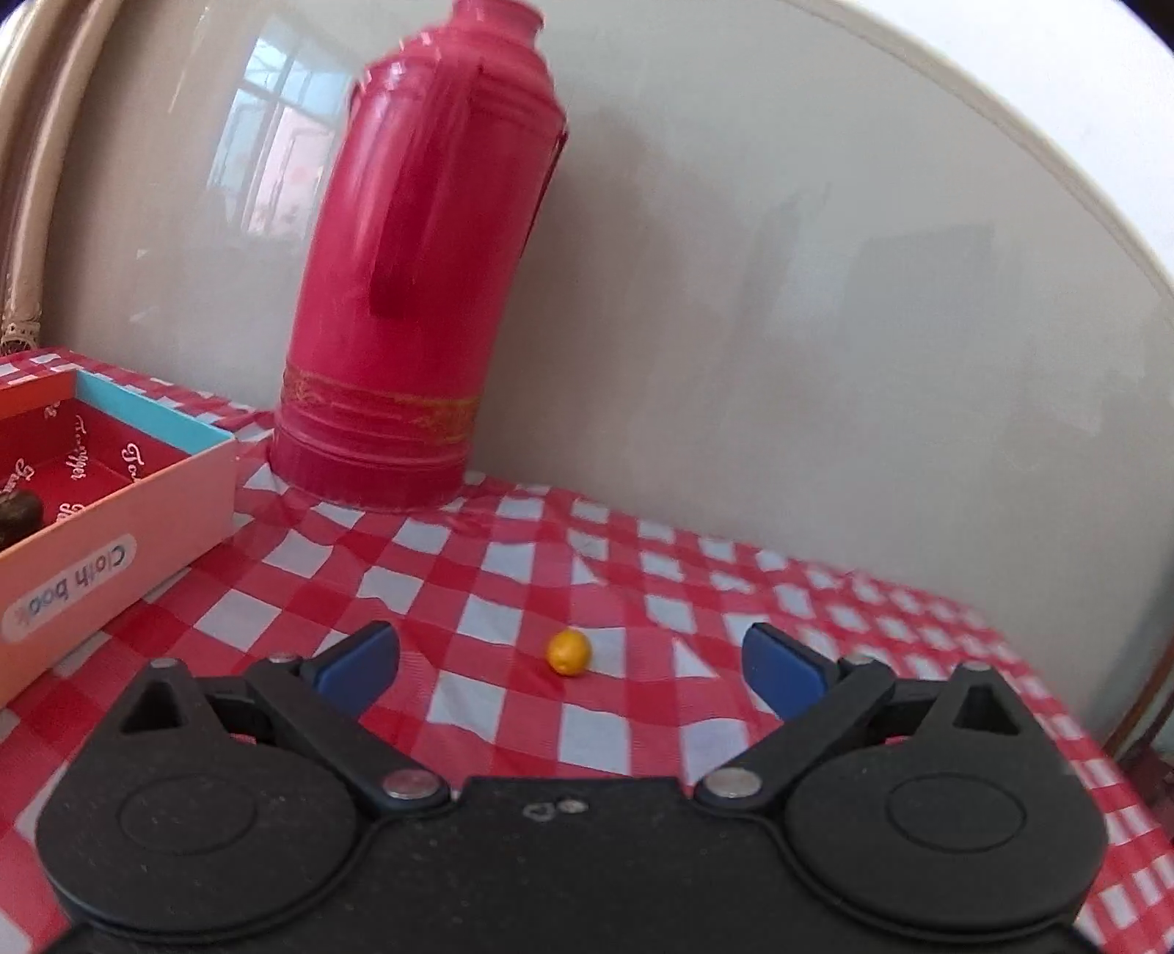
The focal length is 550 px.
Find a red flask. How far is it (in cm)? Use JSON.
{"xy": [412, 293], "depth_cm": 29.4}
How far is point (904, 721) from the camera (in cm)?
7.6
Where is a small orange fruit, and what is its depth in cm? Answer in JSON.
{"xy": [568, 652], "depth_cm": 24.8}
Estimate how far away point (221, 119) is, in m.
0.369
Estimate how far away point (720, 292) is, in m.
0.437
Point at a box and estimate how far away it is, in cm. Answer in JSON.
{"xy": [124, 515], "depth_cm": 16.6}
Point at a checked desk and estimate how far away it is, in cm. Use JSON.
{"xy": [468, 585], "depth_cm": 30.1}
